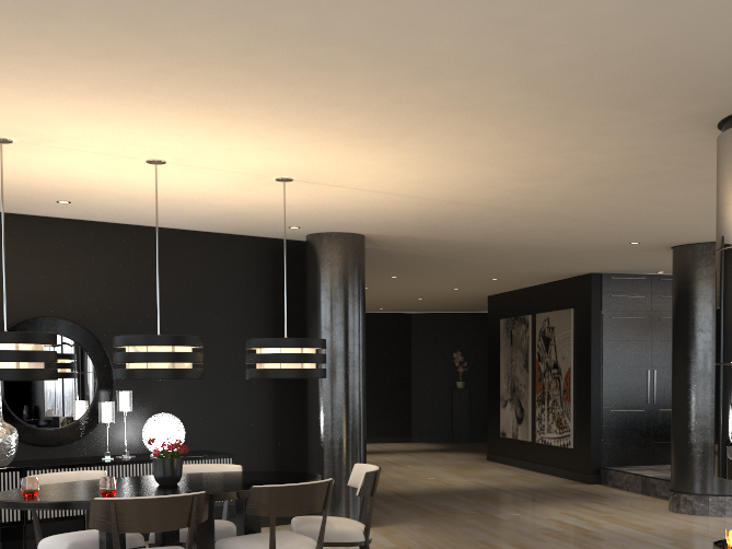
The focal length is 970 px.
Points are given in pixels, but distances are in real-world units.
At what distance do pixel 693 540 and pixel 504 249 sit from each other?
3.63 metres

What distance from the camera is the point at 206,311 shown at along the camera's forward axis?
347 inches

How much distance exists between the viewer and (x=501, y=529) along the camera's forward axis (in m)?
8.63

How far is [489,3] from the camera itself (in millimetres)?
3550

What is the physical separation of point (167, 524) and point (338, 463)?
12.4 feet

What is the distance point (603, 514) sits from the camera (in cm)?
953

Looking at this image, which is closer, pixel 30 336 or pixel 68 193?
pixel 30 336

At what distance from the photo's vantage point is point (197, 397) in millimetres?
8674

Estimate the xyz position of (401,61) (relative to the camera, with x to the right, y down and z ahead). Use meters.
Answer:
(0.15, -0.87, 4.18)

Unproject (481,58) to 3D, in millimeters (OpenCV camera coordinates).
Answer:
(479, -877, 4131)

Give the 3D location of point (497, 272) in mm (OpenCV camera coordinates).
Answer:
(1686, -16, 12481)

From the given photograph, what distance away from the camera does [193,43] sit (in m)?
3.97

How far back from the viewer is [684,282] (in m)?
9.76

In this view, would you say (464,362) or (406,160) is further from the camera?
(464,362)

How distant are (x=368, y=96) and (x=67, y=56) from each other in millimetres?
1340

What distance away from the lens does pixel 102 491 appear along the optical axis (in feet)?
17.3

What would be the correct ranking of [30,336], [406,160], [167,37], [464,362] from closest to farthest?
[167,37]
[30,336]
[406,160]
[464,362]

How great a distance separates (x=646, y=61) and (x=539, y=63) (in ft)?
1.44

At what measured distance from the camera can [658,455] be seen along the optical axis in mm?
12415

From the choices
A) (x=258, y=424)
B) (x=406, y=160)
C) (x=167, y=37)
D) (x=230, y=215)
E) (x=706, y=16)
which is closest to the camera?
(x=706, y=16)

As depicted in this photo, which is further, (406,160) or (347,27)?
(406,160)

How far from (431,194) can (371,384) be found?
43.4 ft

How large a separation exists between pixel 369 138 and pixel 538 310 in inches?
353
